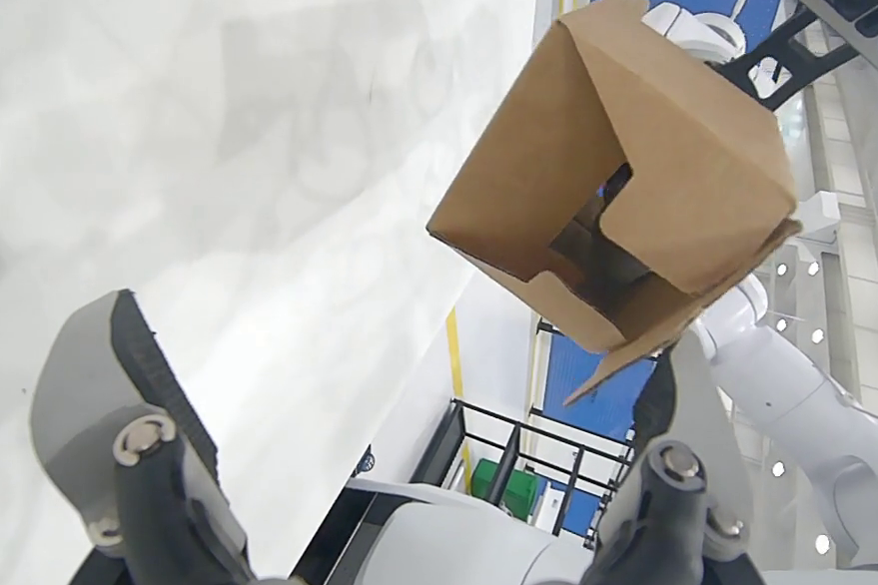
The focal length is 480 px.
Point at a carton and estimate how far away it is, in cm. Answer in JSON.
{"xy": [653, 137], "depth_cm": 12.6}
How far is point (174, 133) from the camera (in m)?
0.182
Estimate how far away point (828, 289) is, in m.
4.712
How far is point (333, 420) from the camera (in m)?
0.377
